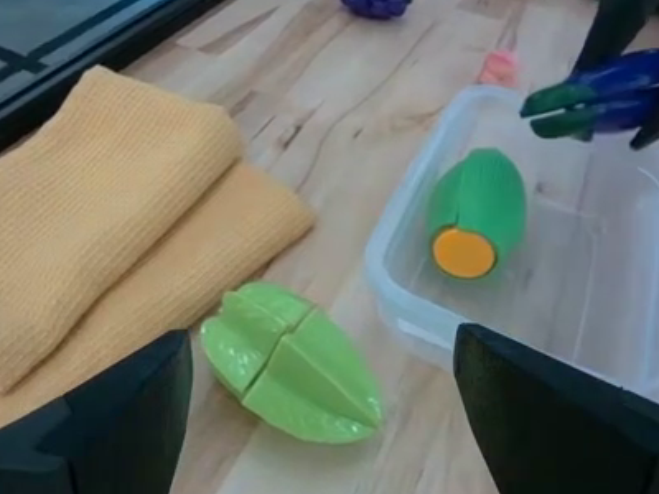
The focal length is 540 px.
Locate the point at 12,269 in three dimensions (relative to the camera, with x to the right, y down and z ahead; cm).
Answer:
(-13.8, 1.0, 21.8)

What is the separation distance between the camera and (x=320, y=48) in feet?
1.419

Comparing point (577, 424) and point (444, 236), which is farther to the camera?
point (444, 236)

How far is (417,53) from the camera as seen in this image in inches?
17.42

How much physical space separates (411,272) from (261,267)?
0.075m

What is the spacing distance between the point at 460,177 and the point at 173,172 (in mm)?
141

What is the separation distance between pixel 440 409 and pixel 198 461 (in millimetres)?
104

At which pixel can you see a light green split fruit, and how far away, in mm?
(292,366), 201 mm

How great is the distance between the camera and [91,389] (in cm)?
7.3

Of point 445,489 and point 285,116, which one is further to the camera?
point 285,116

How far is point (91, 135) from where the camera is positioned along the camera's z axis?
0.908 ft

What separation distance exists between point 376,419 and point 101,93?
0.745 feet

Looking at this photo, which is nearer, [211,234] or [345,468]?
[345,468]

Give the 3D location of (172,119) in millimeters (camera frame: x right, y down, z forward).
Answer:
(-86, -70, 285)

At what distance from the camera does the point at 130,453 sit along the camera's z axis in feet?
0.230

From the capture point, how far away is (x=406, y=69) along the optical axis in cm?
42.2

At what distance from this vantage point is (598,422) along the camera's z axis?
6.9cm

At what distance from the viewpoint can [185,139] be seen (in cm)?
27.8
